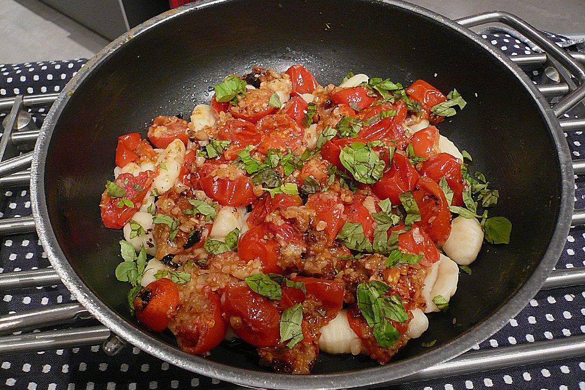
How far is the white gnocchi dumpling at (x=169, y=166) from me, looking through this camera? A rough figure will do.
approximately 30 centimeters
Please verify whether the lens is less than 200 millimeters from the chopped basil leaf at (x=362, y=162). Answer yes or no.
no
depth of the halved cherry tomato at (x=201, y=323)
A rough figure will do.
approximately 24 centimeters
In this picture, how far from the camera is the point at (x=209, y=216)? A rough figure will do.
approximately 28 centimeters
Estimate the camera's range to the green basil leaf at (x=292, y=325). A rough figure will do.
approximately 24 centimeters
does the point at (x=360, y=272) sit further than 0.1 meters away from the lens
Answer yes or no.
yes
